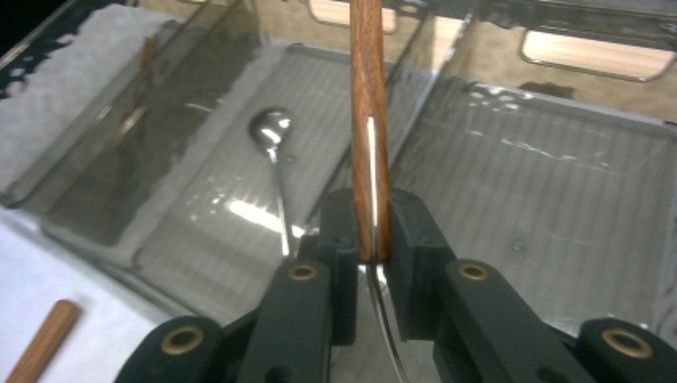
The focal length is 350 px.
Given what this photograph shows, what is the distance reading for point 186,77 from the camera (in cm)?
27.2

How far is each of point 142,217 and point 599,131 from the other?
1.143 feet

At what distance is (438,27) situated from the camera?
0.25 meters

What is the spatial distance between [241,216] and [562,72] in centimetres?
25.9

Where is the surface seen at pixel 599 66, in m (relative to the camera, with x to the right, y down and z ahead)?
(0.175, -0.084, 0.231)

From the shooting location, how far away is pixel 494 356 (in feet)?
0.16

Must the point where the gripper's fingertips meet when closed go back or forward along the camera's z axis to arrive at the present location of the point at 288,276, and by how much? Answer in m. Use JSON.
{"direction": "back", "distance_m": 0.046}

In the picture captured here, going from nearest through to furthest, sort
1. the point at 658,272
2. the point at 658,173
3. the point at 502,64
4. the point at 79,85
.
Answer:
the point at 658,272, the point at 658,173, the point at 502,64, the point at 79,85

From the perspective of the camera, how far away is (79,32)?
13.51 inches

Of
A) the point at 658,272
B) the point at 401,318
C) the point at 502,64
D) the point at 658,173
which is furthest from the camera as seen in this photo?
the point at 502,64

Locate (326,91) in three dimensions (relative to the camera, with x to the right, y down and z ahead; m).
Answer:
(-0.010, -0.091, 0.315)

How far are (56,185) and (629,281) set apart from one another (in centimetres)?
35.8

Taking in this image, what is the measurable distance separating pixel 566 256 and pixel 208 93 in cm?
28.9

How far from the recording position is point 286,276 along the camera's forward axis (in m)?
0.07

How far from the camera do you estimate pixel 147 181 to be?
260 mm

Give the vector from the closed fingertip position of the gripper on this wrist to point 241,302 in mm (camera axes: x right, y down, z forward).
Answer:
(-74, 69, 123)

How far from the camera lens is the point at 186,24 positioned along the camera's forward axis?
0.896 ft

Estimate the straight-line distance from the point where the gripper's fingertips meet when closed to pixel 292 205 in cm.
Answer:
15.8

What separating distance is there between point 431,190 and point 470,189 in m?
0.03

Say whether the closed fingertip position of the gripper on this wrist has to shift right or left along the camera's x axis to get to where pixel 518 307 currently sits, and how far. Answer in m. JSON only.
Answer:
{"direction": "right", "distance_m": 0.022}

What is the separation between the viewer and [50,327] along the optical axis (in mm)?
241

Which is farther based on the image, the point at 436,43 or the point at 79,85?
the point at 79,85

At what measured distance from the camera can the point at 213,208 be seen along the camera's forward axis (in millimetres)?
277

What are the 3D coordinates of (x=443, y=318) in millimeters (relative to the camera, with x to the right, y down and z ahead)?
(21, 26, 71)

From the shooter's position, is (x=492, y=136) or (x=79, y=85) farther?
(x=79, y=85)

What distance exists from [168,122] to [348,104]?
0.480 feet

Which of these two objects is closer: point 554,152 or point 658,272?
point 658,272
